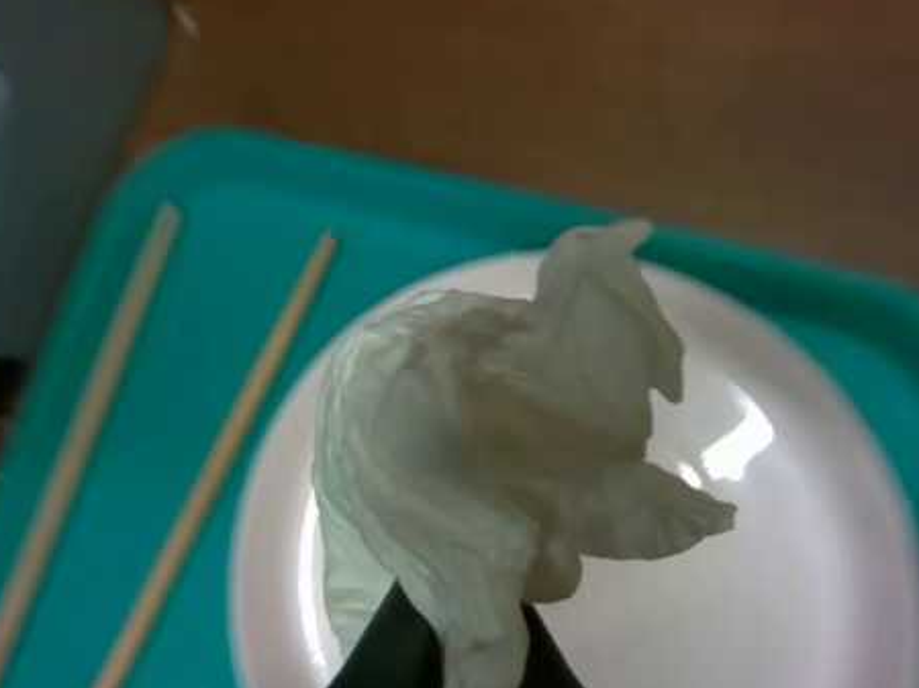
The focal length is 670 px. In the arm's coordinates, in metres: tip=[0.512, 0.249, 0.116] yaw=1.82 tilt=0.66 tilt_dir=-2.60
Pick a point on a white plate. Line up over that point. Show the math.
White plate: at (777, 621)
Going straight down, the gripper lands at: (536, 526)
Error right in the image ≈ 0.067 m
Error up in the image ≈ -0.023 m
Image right, in the arm's axes = (cos(yaw), sin(yaw)) = (cos(1.82), sin(1.82)) = (-0.247, 0.969)
Image up, in the arm's axes = (-sin(yaw), cos(yaw)) = (-0.969, -0.247)
Move = error right × image right + error up × image up = 0.067 × (-0.247, 0.969) + (-0.023) × (-0.969, -0.247) = (0.006, 0.071) m
Target = tip + move = (0.512, 0.249) + (0.006, 0.071) = (0.518, 0.320) m
Distance to move = √(0.006² + 0.071²) = 0.071 m
Lined up to begin with (within 0.02 m)? 0.071 ≥ 0.02, so no
